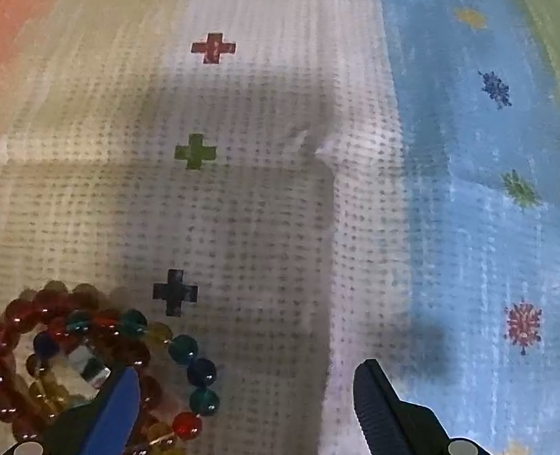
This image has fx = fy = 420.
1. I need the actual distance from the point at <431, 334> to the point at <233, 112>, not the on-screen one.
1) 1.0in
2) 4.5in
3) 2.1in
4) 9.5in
2)
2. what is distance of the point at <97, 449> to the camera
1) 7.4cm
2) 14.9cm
1)
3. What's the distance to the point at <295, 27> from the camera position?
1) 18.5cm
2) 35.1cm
1)
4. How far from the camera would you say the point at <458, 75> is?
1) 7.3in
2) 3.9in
1)
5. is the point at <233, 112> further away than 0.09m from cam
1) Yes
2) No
1)
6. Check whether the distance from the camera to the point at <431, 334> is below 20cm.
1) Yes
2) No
1)
